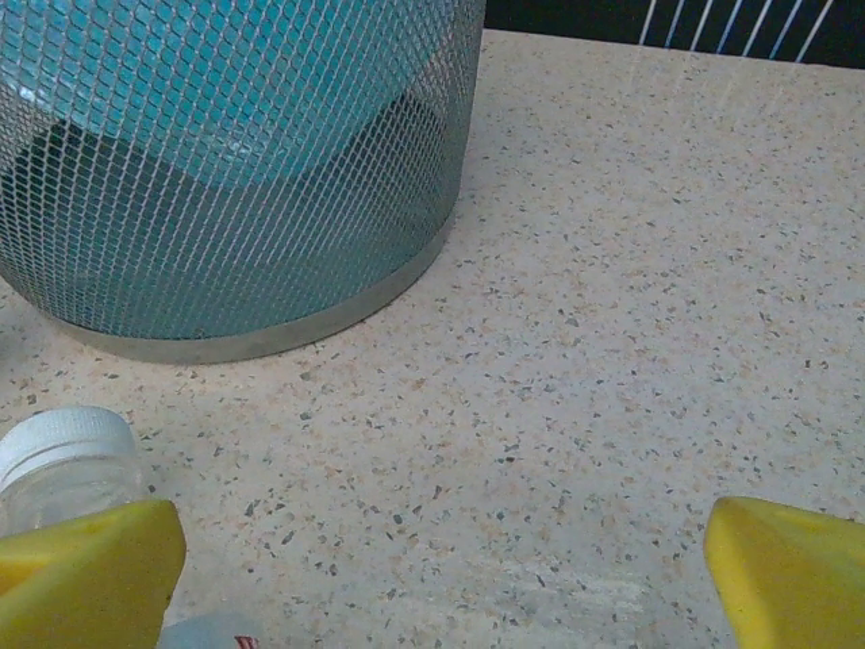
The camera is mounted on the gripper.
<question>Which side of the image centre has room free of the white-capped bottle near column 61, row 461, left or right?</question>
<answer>right</answer>
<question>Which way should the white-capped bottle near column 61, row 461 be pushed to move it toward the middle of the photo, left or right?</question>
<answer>right</answer>
